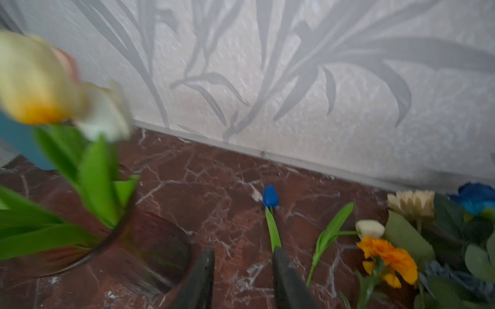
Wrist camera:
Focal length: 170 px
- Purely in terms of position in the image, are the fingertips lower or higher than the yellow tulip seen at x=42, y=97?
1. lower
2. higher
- 1
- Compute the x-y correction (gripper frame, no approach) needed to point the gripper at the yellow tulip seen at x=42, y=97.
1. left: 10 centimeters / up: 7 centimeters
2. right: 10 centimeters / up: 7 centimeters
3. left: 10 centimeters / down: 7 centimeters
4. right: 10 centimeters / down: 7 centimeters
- 1
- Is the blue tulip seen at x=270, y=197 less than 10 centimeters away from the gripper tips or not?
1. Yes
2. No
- 2
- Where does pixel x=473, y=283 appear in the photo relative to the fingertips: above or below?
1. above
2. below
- 2
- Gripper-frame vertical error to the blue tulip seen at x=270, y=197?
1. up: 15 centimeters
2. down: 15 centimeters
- 2
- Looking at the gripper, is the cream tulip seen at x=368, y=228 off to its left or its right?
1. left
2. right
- 2
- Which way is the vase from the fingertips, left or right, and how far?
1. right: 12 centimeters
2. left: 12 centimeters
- 2
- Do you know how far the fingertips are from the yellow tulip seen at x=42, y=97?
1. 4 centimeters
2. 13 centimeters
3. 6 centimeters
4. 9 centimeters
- 2
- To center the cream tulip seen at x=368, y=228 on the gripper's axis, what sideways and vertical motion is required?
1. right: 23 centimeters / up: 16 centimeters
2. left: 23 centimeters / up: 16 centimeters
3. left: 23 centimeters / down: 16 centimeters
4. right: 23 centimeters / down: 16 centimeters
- 4
